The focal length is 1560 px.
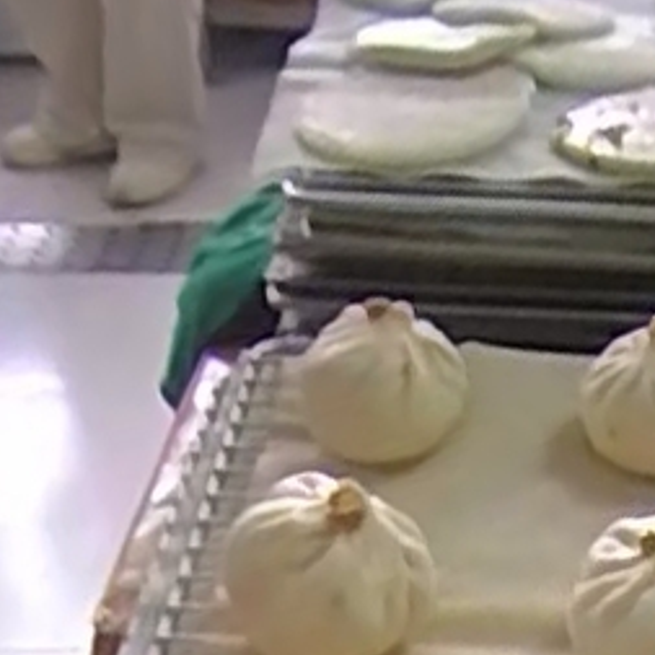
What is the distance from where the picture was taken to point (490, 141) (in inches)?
25.47

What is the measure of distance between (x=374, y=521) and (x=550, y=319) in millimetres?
226

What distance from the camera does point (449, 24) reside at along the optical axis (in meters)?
0.769

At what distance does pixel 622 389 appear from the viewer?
515mm

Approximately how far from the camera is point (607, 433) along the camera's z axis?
0.521m

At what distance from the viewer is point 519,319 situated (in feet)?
2.069

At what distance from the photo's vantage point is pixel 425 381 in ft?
1.711

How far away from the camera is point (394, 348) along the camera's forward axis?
0.516 metres

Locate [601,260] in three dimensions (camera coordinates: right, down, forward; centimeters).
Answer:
(10.9, -2.7, 62.2)

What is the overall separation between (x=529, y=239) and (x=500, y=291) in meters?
0.024

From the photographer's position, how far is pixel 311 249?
0.644 meters

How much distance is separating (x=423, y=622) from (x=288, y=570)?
0.159 feet

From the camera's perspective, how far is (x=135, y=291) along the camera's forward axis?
2.826m

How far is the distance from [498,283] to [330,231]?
0.071 meters

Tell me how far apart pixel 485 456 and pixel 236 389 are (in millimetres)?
106

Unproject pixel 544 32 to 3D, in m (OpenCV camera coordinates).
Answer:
(0.103, -0.139, 0.748)

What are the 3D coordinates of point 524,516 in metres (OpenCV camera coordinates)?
(0.063, 0.061, 0.497)

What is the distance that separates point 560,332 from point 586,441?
0.339 ft
